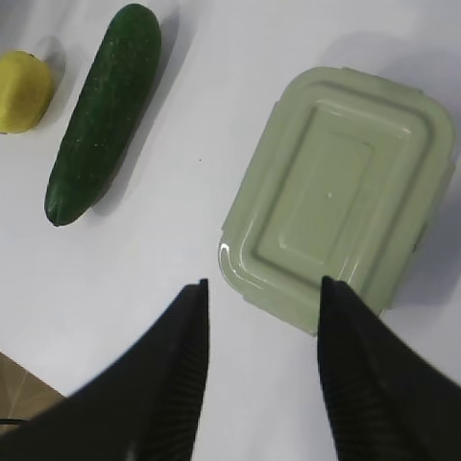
Q: The lid vs the lemon: which is smaller in real life?
A: The lemon.
Q: Toward the cucumber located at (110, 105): must the lemon shift left or right in the frame?
A: Right.
Q: To get to the lemon, does the lid need to travel up or down in the frame?
A: Up.
Q: To get the lid over to the cucumber, would it have to go right or left in the image?
A: Left.
Q: depth check: moving the lid to the lemon, does it go closer to the camera or farther from it?
A: Farther.
